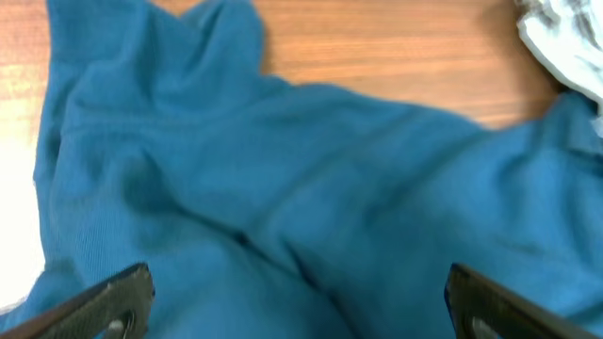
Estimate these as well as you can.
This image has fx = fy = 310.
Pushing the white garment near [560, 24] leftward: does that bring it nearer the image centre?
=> yes
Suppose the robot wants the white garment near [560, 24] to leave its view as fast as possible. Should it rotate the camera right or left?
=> left
